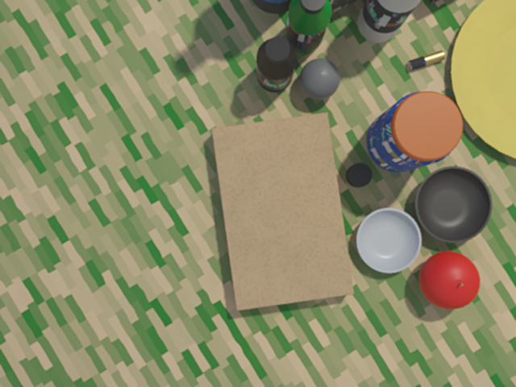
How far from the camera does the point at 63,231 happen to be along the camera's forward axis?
2.487 ft

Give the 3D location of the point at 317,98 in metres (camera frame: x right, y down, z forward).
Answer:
(0.082, -0.131, 0.733)

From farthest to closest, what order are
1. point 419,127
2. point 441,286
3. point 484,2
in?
point 484,2, point 441,286, point 419,127

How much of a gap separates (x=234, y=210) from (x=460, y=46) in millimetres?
395

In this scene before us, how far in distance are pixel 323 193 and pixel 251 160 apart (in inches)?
4.28

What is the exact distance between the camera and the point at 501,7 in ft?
2.479

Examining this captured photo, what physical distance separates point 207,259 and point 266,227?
0.102m

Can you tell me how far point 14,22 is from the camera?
0.769 metres

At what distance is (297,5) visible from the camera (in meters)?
0.657

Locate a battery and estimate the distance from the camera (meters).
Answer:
(426, 60), 0.752 meters

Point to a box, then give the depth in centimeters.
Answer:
(282, 211), 72.2 centimeters

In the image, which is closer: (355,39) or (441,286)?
(441,286)

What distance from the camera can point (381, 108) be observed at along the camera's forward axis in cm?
76.4

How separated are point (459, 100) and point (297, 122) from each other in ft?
0.760

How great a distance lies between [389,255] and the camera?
2.468 feet

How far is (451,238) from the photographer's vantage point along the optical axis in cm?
73.7

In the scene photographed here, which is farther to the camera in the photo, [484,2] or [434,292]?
[484,2]

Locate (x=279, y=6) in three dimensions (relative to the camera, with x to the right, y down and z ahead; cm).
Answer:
(3.0, -26.2, 74.3)

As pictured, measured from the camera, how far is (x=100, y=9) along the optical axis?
30.30 inches
